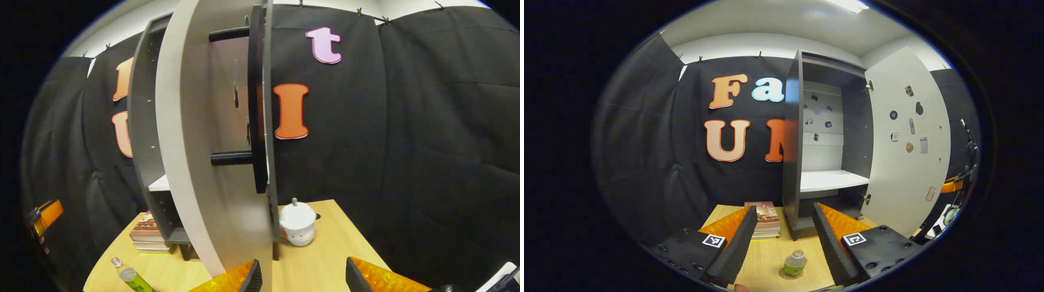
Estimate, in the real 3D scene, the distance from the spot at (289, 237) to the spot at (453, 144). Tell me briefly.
I'd say 34.4 inches.

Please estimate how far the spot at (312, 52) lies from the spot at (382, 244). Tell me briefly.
Around 58.1 inches, point to point.

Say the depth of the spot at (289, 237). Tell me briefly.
Looks like 23.8 inches.

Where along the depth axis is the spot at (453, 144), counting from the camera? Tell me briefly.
20.7 inches or so.

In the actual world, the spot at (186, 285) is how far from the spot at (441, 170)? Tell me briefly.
Looks like 46.9 inches.

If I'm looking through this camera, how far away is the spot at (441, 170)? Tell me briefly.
About 23.1 inches.

